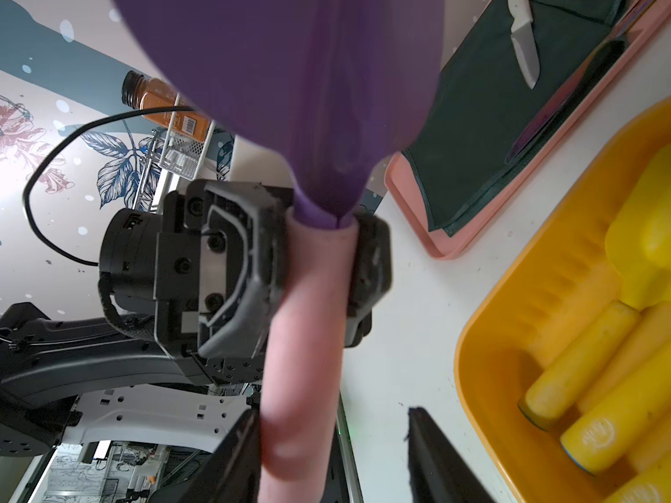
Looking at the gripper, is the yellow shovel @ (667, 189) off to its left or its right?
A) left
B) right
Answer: B)
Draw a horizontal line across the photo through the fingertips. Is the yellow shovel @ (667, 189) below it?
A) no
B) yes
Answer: A)
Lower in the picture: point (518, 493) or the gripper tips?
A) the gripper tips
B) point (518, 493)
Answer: B)
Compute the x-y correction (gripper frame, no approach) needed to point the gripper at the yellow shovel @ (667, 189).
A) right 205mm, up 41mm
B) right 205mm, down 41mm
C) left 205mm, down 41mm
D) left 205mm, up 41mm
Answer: A)
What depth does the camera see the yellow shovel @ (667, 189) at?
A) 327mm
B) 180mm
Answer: B)
